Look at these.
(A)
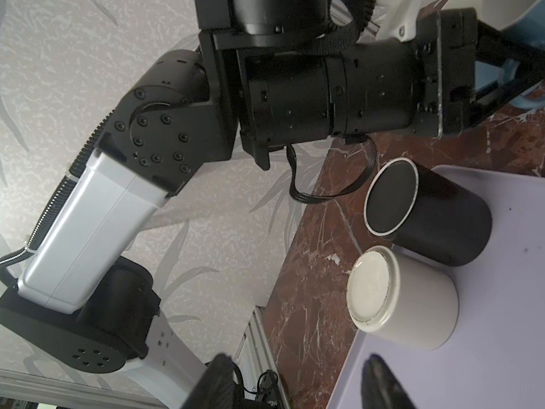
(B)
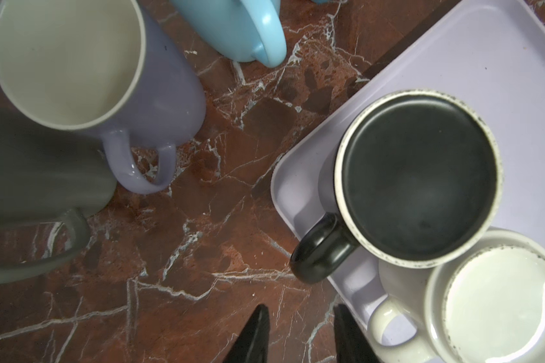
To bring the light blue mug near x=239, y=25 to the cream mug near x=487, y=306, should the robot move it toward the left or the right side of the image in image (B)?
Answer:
Right.
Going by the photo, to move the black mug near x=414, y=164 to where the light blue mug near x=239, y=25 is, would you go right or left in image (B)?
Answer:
Left.
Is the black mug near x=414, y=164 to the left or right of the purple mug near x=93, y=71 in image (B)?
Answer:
Right.
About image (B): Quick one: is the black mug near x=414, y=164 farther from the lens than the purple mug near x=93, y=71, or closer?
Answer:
Closer.
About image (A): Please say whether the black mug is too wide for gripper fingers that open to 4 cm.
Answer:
Yes.
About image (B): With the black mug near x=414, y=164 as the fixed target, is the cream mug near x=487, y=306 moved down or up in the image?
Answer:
Up.
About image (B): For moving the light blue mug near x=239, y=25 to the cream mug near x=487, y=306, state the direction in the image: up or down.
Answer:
Down.
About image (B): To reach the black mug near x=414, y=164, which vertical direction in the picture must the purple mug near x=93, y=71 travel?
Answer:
Down.
